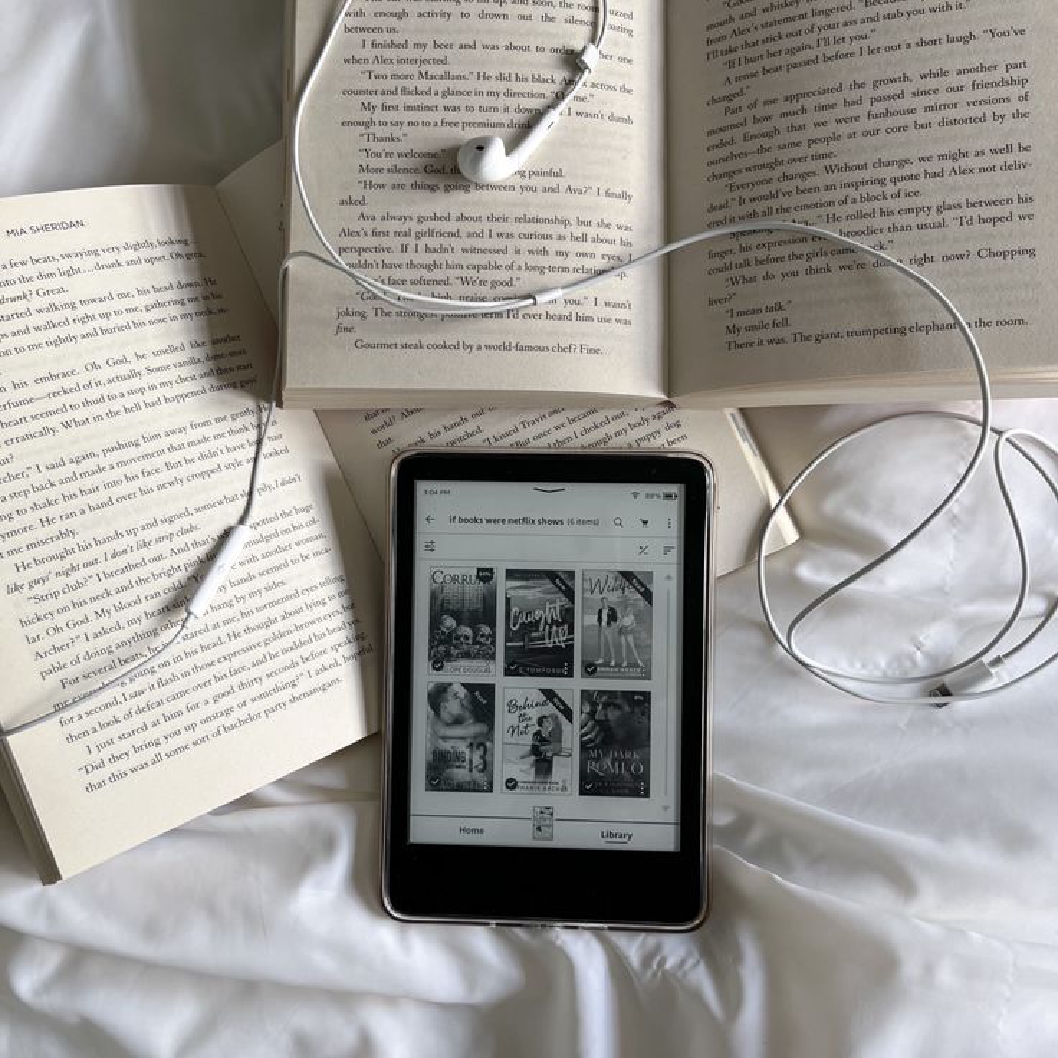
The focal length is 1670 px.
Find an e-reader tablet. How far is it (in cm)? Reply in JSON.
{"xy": [546, 687], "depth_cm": 60.9}
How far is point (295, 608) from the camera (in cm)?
60.7
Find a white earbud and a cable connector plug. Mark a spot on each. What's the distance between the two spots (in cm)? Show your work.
White earbud: at (496, 155), depth ≈ 56.8 cm
Cable connector plug: at (968, 680), depth ≈ 60.0 cm
Difference across the image ≈ 24.8 cm
Depth difference = 60.0 - 56.8 = 3.2 cm
Straight-line distance = sqrt(difference across the image^2 + depth difference^2) = sqrt(24.8^2 + 3.2^2) = 25.0 cm
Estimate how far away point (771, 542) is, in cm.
61.8
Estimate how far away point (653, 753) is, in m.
0.606
